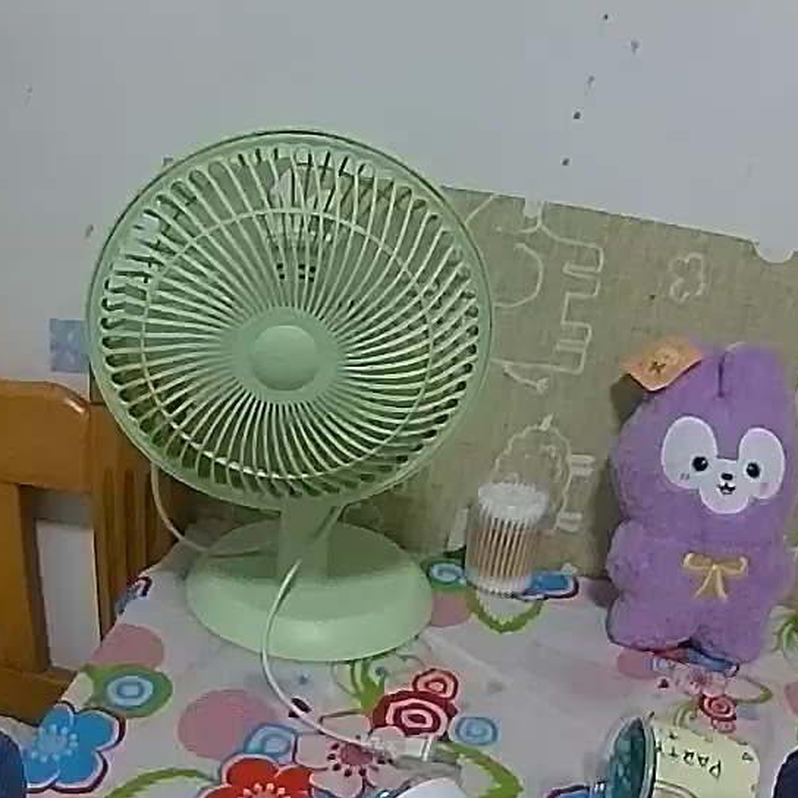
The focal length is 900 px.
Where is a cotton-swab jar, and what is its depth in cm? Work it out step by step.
Position in the image: (511, 512)
Endpoints: (489, 591), (516, 480)
Size in pixels = sqrt((516 - 489)^2 + (591 - 480)^2) = 114 px
True size ≈ 8.7 cm
Distance = focal length * true size / size in pixels = 900 * 8.7 / 114 = 68.7 cm
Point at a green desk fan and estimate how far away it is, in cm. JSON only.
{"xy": [291, 301], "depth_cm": 44.6}
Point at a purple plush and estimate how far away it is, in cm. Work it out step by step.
Position in the image: (706, 459)
Endpoints: (700, 648), (708, 354)
Size in pixels = sqrt((708 - 700)^2 + (648 - 354)^2) = 294 px
True size ≈ 20.9 cm
Distance = focal length * true size / size in pixels = 900 * 20.9 / 294 = 64.0 cm
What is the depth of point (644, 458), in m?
0.612
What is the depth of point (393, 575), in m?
0.644
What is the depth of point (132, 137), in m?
0.626
